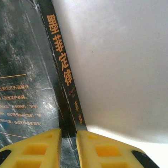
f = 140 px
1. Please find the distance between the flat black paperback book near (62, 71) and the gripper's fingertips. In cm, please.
4.6
